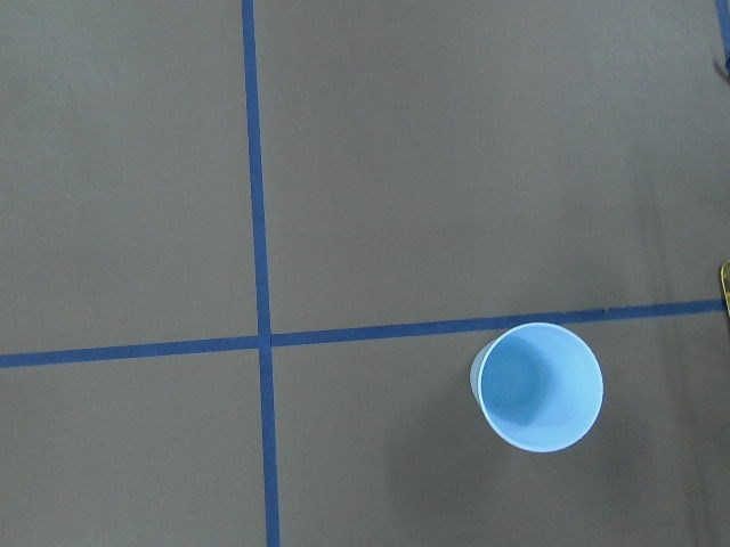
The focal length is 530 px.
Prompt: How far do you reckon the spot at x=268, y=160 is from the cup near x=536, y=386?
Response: ~0.277 metres

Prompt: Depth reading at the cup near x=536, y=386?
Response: ~0.400 metres

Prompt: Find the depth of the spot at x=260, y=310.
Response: ~0.417 metres

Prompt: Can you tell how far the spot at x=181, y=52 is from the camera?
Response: ~0.447 metres

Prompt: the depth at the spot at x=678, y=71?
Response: ~0.438 metres

